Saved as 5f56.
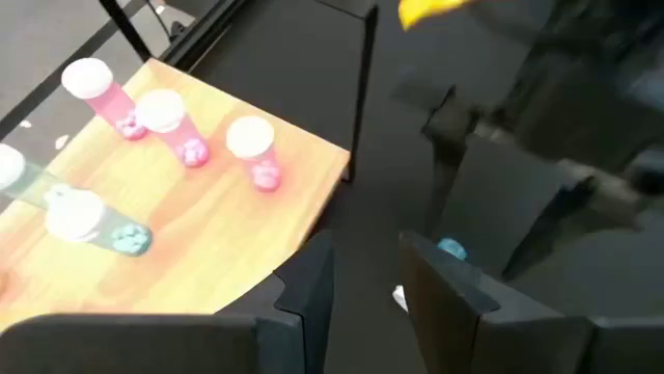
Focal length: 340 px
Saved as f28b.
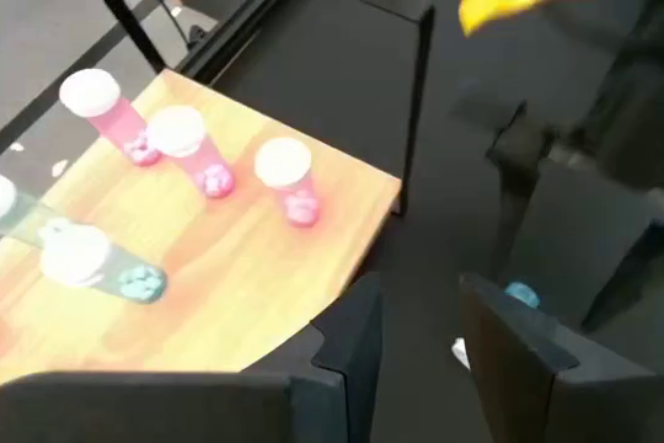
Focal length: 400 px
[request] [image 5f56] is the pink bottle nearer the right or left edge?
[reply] left
